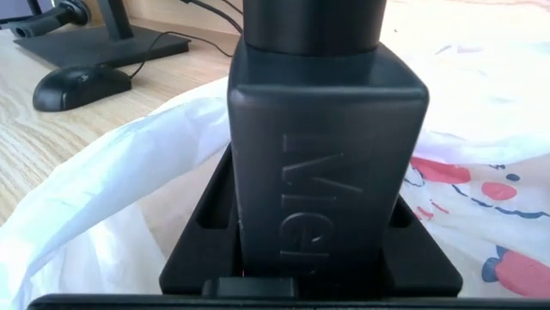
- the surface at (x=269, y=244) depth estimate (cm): 7
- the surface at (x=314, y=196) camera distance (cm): 6
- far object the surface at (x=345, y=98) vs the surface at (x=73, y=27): surface at (x=73, y=27)
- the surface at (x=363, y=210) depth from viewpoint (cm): 6
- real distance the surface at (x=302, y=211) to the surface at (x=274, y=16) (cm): 4
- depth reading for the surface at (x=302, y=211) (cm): 6
